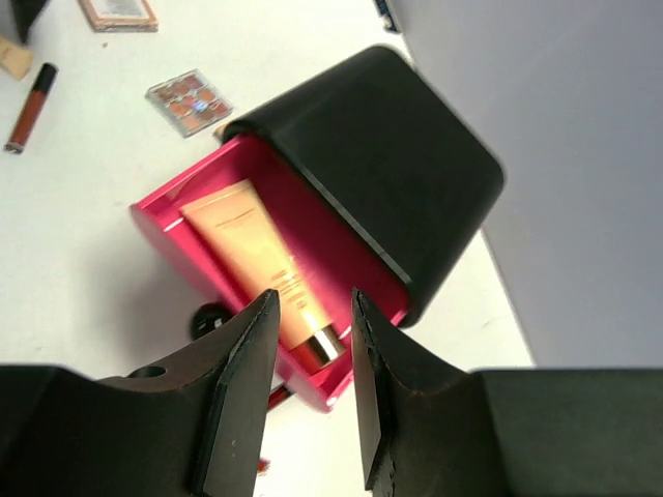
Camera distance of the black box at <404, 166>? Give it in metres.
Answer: 0.318 m
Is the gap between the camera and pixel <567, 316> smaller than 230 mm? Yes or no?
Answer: No
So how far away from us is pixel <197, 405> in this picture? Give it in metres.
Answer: 0.061 m
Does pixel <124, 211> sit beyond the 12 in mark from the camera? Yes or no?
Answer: Yes
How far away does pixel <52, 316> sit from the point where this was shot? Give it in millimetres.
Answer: 329 mm
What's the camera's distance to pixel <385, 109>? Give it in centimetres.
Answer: 33.5 cm
